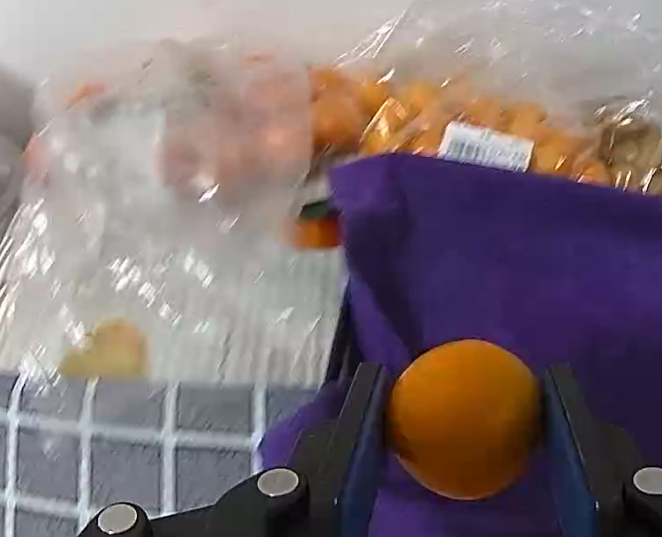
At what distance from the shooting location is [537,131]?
0.329 metres

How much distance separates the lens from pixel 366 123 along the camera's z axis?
0.345 metres

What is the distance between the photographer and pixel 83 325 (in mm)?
265

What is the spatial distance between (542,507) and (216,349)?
171 millimetres

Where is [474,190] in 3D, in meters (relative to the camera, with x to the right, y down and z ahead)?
(0.083, -0.046, 0.305)

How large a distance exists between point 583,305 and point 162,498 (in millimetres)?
239

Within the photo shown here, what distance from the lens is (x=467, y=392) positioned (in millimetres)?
99

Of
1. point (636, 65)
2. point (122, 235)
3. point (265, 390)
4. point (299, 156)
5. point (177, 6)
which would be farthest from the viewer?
point (177, 6)

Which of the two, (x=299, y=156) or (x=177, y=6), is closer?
(x=299, y=156)

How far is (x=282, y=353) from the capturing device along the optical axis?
0.887 feet

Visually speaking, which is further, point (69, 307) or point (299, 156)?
point (299, 156)

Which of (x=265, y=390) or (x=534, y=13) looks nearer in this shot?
(x=265, y=390)

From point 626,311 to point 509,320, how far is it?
7.2cm

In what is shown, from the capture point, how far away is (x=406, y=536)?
0.601 feet

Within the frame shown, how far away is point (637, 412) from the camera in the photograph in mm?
233

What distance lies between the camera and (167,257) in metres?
0.279

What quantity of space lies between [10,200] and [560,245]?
0.457 metres

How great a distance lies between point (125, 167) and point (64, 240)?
52 mm

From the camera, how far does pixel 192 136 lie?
0.942ft

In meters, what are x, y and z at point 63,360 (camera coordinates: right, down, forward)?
(-0.141, 0.047, 0.256)

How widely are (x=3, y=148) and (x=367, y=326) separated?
1.295 feet

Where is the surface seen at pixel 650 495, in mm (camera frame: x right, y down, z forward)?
(45, 35, 65)

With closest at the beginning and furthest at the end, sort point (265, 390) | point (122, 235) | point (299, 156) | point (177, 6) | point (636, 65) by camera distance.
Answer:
point (265, 390) < point (122, 235) < point (299, 156) < point (636, 65) < point (177, 6)
